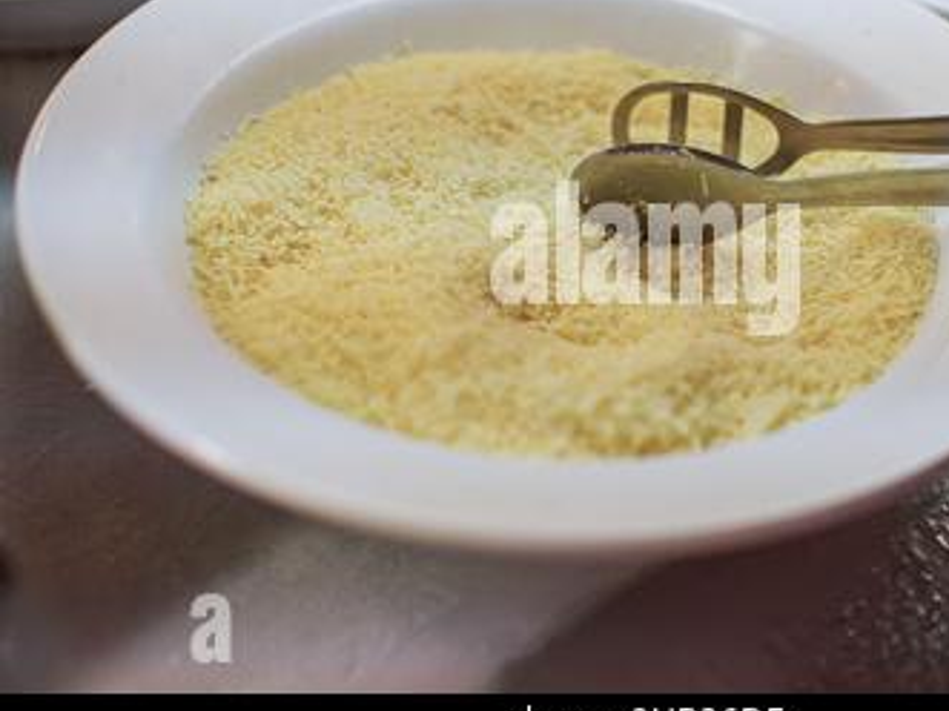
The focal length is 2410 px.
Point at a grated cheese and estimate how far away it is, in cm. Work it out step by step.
Pixel: (417, 259)
Edge pixels: (193, 202), (898, 351)
Size in pixels = sqrt((898 - 193)^2 + (351 - 202)^2) = 721 px
Actual size: about 20.6 cm
Depth = focal length * actual size / size in pixels = 2410 * 20.6 / 721 = 68.9 cm
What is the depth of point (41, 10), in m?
0.786
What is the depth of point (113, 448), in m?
0.706
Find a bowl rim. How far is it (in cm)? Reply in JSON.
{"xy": [394, 448], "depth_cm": 62.2}
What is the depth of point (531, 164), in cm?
74.8
